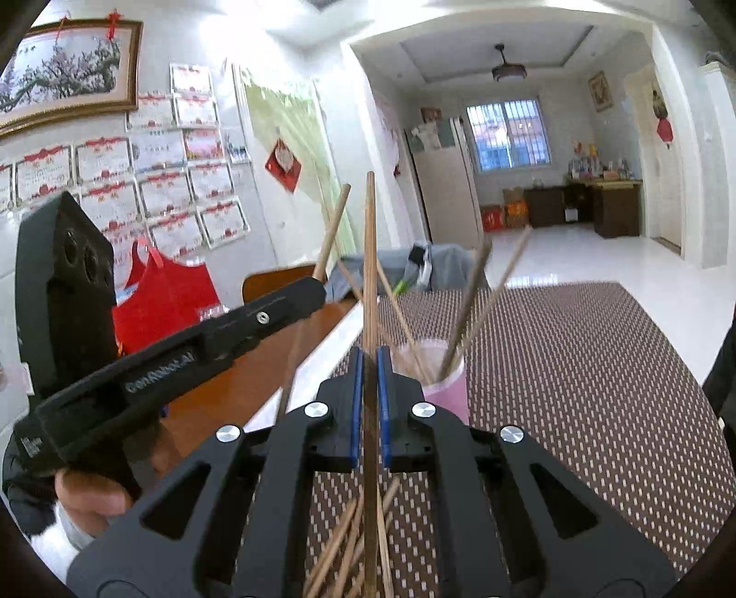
Q: distance between the pink cup at pixel (444, 391) and the brown dotted mat at pixel (575, 368)?
Around 23.8cm.

Of the brown dotted mat at pixel (575, 368) and the pink cup at pixel (444, 391), which one is farther from the camera?
The brown dotted mat.

33cm — is the red bag at pixel (161, 294) closer than that to the camera? Answer yes or no.
No.

Which object, pixel (253, 106) or pixel (218, 291), has more distance to the camera?
Pixel (253, 106).

How far away from the viewer does pixel (280, 266) sit?
Around 159.7cm.

What's the spatial distance between the red bag at pixel (161, 294) and pixel (448, 200)?
Around 342.5cm.

